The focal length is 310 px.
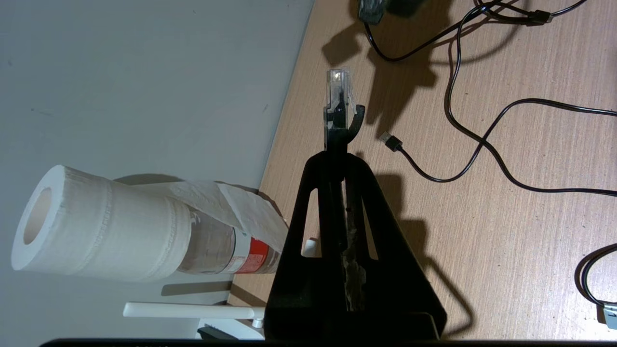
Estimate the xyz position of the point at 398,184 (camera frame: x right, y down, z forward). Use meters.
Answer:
(0.113, 0.009, 0.391)

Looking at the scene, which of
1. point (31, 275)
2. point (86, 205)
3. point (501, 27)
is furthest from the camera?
point (501, 27)

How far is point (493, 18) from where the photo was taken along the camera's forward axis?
1.244 ft

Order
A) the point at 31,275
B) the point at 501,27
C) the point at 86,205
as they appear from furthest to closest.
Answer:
the point at 501,27 → the point at 31,275 → the point at 86,205

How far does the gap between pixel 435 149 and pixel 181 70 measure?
321 millimetres

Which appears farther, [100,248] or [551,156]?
[551,156]

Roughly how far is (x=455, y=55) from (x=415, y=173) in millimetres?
159

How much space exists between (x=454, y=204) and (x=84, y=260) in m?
0.348

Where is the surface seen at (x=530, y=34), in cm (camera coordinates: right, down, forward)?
(25.3, -16.1, 35.2)

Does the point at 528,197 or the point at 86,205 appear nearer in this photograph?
the point at 86,205

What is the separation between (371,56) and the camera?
1.530 ft

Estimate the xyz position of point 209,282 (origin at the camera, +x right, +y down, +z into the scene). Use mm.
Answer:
(-140, 151, 449)

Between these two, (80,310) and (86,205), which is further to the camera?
(80,310)

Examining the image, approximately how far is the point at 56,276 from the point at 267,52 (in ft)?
1.279

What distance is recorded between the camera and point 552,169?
30.8 centimetres

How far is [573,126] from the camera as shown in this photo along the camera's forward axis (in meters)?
0.307

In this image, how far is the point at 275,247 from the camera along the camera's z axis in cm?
37.2

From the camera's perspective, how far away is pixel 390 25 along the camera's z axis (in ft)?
1.514

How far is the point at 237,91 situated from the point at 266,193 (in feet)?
0.539

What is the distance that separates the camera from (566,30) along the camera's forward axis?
334 mm

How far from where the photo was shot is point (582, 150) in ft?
0.982

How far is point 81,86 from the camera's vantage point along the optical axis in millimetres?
299

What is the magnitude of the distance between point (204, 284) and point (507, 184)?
0.399 m
